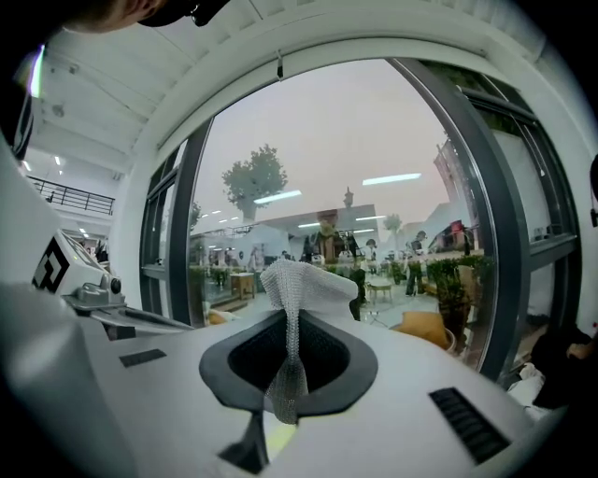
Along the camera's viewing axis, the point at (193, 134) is 83.4cm out.
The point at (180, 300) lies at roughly 71.9cm from the camera.
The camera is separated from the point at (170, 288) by 67.0cm.
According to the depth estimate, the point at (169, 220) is 72.5cm from the camera.
